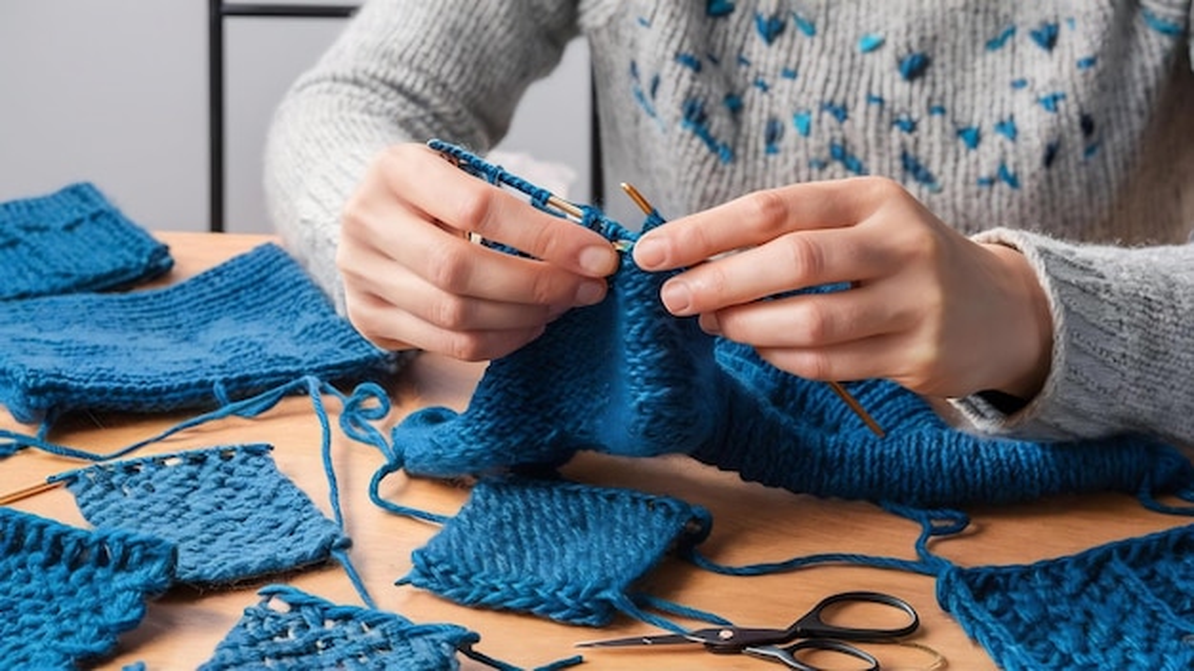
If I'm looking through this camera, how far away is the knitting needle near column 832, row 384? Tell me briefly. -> The z-distance from the camera to the knitting needle near column 832, row 384 is 93.4 centimetres.
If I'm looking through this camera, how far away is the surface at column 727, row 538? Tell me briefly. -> The z-distance from the camera to the surface at column 727, row 538 is 94.0 centimetres.
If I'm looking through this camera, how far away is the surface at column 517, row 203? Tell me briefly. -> The z-distance from the camera to the surface at column 517, row 203 is 91.9 centimetres.
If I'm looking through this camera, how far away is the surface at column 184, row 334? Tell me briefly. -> The z-distance from the camera to the surface at column 184, row 334 is 115.9 centimetres.
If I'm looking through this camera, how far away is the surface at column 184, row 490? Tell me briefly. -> The z-distance from the camera to the surface at column 184, row 490 is 94.6 centimetres.
